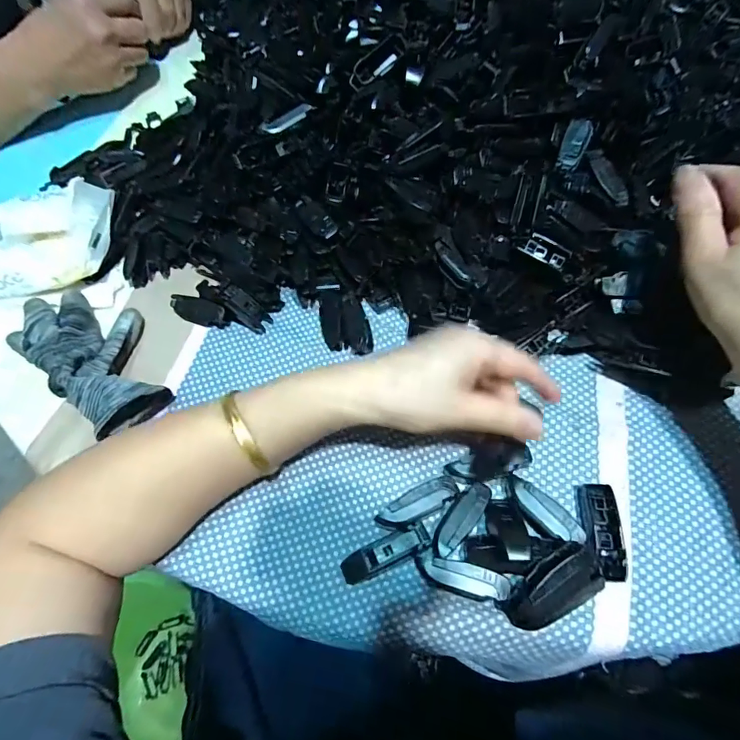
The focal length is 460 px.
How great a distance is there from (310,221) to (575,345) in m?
0.222

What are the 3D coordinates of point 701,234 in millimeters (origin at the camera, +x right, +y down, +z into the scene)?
(181, -74, 250)

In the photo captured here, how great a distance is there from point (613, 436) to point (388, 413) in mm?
172

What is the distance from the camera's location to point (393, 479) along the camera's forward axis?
1.016 feet

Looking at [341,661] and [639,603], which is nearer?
[639,603]

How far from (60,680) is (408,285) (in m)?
0.303

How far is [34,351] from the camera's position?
0.346 m

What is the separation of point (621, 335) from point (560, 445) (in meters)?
0.091

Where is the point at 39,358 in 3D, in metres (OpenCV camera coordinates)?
(-0.248, -0.009, 0.343)

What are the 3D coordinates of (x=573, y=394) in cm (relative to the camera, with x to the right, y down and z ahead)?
(14.7, 1.8, 32.9)

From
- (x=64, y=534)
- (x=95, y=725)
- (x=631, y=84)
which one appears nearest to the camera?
(x=95, y=725)

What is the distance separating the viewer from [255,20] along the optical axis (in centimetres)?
49.4

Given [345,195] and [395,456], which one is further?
[345,195]

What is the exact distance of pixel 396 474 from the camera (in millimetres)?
311

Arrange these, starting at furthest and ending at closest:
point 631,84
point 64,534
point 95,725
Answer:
point 631,84 > point 64,534 > point 95,725

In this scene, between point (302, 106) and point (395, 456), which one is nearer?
point (395, 456)

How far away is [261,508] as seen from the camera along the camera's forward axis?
306 mm

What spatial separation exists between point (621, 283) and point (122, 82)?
0.575 meters

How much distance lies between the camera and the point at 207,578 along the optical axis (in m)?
0.289

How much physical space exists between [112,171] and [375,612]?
1.478ft

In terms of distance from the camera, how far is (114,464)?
0.862ft

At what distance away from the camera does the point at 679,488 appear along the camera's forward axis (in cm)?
29.4

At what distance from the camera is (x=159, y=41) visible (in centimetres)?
57.2
